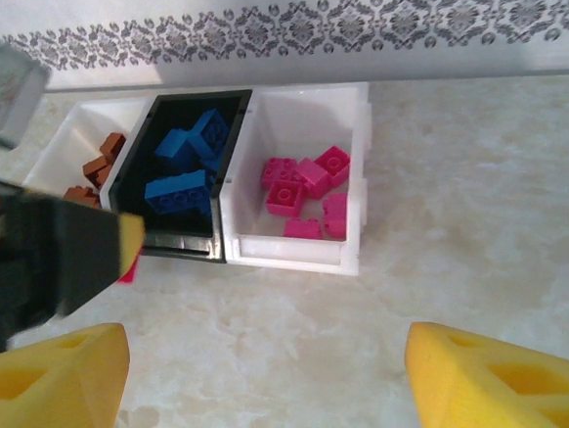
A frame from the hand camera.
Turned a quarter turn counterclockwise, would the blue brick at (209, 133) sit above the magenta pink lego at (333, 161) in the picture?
No

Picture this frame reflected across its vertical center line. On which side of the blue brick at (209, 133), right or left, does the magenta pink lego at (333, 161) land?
Left

